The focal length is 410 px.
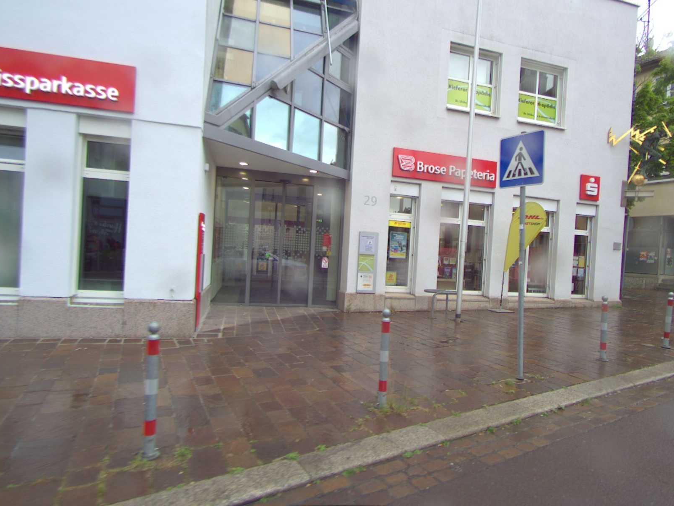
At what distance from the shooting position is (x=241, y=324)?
31.6 feet

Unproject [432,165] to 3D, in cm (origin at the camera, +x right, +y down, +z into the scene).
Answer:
(235, -204, 1015)

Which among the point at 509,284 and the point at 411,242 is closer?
the point at 411,242

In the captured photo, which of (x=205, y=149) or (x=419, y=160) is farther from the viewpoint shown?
(x=419, y=160)

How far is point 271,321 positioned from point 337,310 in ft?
5.25

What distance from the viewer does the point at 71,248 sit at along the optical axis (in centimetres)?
626

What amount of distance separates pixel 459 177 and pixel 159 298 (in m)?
7.47

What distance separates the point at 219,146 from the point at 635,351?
27.3 feet

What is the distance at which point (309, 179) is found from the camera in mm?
10034

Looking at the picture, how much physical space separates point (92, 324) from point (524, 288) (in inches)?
404

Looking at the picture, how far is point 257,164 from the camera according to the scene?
9620mm

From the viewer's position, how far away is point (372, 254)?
9782mm

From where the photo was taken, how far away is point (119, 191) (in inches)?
255

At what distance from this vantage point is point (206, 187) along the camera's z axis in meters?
8.48

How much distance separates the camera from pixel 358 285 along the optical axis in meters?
9.74

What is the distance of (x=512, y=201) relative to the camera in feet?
36.1

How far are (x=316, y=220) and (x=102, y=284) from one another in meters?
5.00

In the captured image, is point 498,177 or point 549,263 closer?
point 498,177

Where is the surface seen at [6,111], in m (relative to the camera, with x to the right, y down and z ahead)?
(-4.72, -1.94, 6.00)

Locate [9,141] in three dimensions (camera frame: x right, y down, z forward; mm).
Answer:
(-4947, -1626, 6357)

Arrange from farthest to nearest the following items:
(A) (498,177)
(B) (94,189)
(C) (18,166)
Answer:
(B) (94,189) > (C) (18,166) > (A) (498,177)

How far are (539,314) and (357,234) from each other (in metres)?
4.57

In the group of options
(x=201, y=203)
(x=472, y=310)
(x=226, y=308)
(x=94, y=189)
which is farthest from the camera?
(x=472, y=310)
